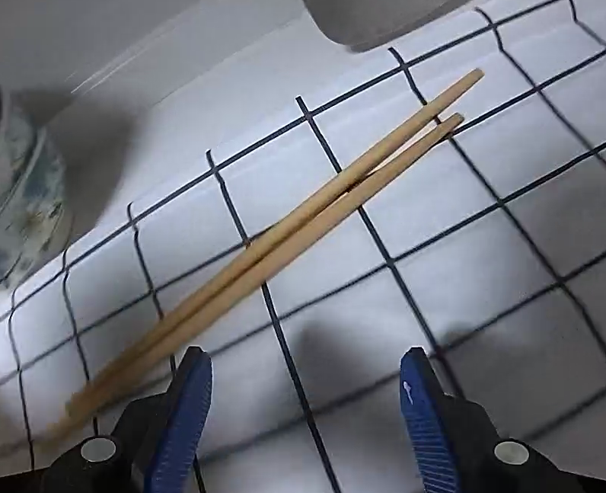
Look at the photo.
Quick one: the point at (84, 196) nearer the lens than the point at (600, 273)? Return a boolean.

False

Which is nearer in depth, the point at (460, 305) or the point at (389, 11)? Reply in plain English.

It's the point at (460, 305).

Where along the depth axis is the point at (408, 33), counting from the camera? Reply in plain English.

0.232 metres from the camera.

